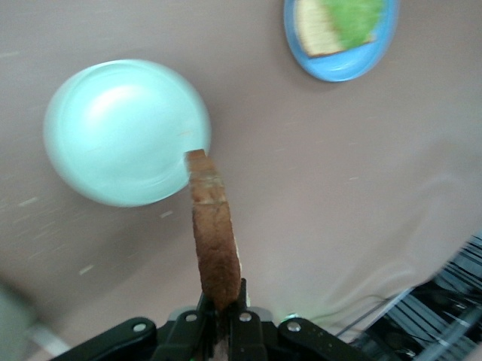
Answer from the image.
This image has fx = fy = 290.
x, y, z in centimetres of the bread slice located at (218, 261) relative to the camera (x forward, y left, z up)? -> 12.1, 1.0, -3.2
